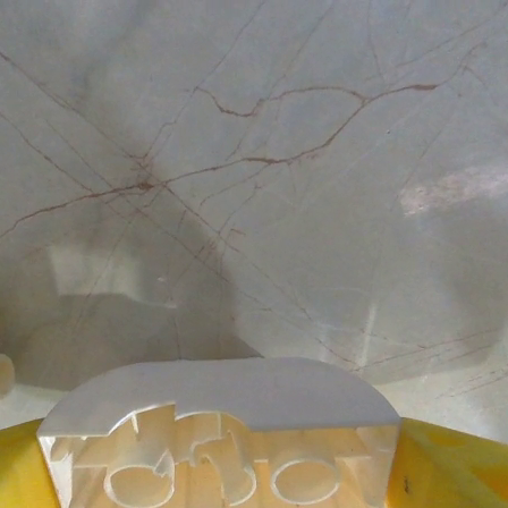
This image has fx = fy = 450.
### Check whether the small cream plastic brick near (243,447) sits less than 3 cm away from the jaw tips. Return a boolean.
True

